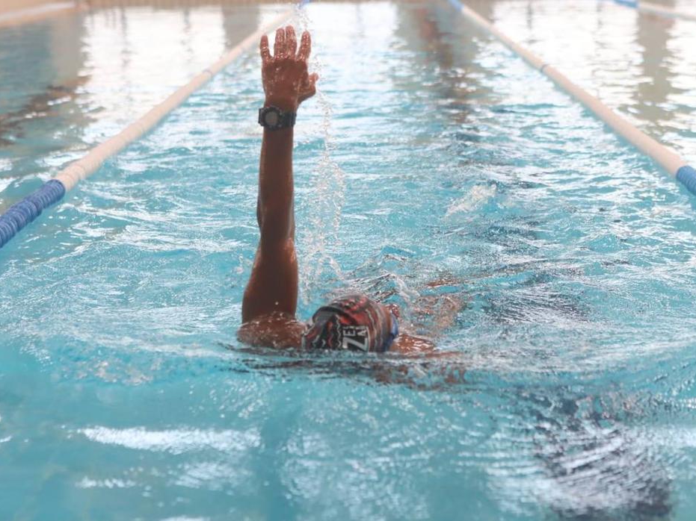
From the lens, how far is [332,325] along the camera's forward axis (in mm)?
2326

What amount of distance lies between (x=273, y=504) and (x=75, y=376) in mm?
885

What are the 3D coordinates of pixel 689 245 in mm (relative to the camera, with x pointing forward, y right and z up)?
(3786, 1453, 62)

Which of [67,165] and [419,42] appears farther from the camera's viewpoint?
[419,42]

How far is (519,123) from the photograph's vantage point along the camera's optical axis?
21.2 feet

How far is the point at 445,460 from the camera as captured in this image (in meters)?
2.12

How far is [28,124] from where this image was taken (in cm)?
672

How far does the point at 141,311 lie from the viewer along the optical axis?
3136mm

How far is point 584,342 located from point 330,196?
91.1 inches

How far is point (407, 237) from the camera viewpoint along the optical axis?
4.01 meters

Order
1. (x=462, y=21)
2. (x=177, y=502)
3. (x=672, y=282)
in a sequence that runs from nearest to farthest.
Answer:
(x=177, y=502), (x=672, y=282), (x=462, y=21)

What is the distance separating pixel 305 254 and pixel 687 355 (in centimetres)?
169

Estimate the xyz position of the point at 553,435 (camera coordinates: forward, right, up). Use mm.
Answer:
(2157, 497, -423)

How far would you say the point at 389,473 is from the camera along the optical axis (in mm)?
2074

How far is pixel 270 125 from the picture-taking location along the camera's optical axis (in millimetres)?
2351

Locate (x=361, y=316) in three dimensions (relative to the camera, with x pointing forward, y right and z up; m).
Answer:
(2.35, 0.04, -0.15)

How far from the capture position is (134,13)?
59.1ft

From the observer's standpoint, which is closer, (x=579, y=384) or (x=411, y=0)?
(x=579, y=384)

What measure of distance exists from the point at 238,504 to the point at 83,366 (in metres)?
0.85

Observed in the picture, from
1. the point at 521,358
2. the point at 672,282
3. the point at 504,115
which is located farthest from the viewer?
the point at 504,115

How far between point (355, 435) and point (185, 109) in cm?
569

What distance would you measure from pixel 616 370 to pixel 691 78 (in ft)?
21.2

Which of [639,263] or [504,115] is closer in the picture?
[639,263]
